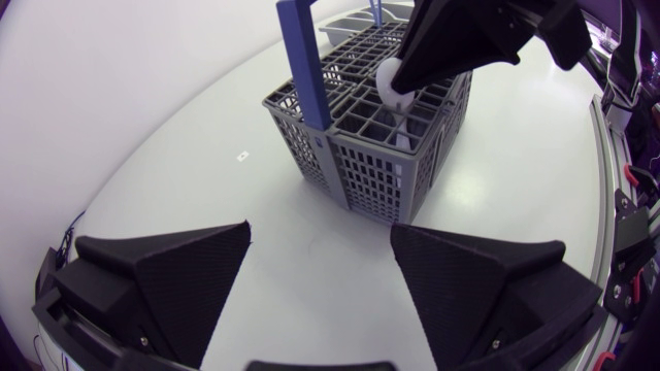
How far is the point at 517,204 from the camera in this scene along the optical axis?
0.19 meters

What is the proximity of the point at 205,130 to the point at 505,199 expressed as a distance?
514 mm

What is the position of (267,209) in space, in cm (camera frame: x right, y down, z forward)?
(-6.4, 5.1, 27.6)

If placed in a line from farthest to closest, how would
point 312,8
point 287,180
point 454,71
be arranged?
1. point 312,8
2. point 287,180
3. point 454,71

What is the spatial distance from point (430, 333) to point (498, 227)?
192mm

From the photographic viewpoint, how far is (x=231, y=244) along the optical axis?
0.09 m

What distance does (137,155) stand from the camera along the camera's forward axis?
0.48 m

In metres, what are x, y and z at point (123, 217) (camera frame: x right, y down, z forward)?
(-0.402, 0.102, 0.343)

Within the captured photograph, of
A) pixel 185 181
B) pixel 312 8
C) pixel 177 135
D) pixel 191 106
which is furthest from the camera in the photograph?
pixel 312 8

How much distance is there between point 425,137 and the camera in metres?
0.13

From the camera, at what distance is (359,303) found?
185mm

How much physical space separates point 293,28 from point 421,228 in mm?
119

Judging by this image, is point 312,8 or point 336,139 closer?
point 336,139

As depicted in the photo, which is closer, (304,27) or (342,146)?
(304,27)

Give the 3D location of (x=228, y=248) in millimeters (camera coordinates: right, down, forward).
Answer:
(-37, 32, 84)

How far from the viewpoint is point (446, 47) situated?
90mm

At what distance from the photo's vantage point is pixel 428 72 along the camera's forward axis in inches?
4.17

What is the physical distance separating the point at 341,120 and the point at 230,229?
107 millimetres

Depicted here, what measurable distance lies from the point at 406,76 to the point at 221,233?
0.389ft

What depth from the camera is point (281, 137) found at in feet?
1.17

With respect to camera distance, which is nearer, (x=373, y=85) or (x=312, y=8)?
(x=373, y=85)

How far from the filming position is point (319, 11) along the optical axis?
29.08 inches

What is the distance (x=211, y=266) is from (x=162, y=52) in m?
0.63
